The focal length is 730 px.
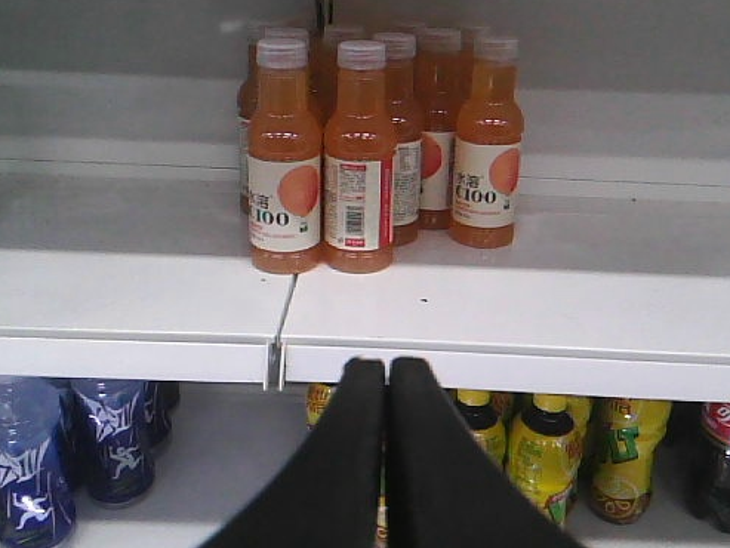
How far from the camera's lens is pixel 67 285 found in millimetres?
622

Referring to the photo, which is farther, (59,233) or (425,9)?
(425,9)

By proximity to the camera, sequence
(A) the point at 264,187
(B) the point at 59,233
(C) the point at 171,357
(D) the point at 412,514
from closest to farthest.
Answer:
1. (D) the point at 412,514
2. (C) the point at 171,357
3. (A) the point at 264,187
4. (B) the point at 59,233

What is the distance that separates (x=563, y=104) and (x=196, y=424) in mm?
585

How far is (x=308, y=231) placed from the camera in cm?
64.0

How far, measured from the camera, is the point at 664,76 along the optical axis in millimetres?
788

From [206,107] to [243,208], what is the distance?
0.14 metres

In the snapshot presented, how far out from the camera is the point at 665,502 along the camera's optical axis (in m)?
0.82

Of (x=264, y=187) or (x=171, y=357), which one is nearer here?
(x=171, y=357)

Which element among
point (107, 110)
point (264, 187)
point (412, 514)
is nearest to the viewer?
point (412, 514)

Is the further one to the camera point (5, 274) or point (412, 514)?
point (5, 274)

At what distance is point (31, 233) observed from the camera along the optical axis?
0.71 m

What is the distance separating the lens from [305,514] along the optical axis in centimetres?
7.5

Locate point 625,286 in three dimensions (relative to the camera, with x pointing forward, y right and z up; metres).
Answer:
(0.646, 0.230, -0.011)

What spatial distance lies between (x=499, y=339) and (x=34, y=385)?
16.72 inches

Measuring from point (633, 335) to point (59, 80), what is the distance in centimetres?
65.8

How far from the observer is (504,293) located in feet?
2.07

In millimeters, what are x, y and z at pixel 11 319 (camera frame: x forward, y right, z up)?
(571, -268, -34)

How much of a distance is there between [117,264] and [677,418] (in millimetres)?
627

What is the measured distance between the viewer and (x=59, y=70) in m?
0.82

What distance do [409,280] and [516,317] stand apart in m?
0.10

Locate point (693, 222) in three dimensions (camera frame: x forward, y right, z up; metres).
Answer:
(0.783, 0.354, 0.055)

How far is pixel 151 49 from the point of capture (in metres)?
0.80
